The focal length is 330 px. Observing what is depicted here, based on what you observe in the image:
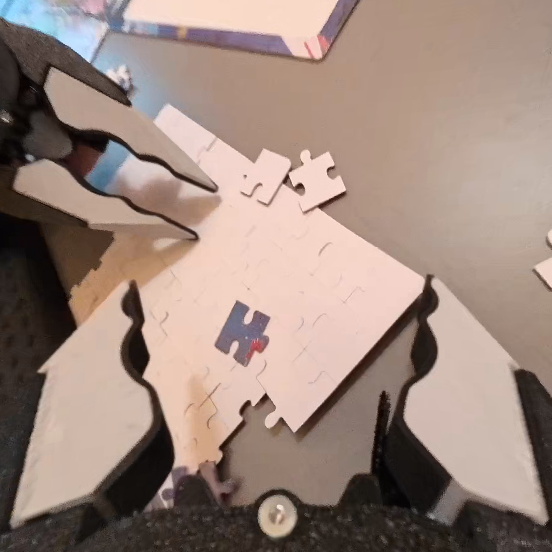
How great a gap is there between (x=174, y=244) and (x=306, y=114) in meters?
0.13

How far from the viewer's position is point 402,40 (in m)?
0.21

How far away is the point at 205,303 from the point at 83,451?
155 millimetres

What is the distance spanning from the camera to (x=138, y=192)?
28.6cm

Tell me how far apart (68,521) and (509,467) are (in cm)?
7.8

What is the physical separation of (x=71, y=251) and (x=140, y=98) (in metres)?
0.15

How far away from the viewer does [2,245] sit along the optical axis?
331 mm

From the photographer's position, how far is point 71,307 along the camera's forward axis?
11.17 inches

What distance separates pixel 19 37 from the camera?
186 millimetres

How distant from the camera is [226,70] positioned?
0.28 metres

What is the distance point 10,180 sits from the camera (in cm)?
19.4

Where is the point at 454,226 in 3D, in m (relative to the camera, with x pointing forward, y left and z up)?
(0.160, -0.085, 0.022)

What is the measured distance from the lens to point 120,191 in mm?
298

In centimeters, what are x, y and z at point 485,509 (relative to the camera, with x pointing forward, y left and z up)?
(5.2, -3.6, -4.0)

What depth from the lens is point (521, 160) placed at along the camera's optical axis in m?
0.15

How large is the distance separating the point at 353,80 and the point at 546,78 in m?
0.10

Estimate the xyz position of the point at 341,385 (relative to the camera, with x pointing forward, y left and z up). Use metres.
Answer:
(0.160, -0.033, -0.056)
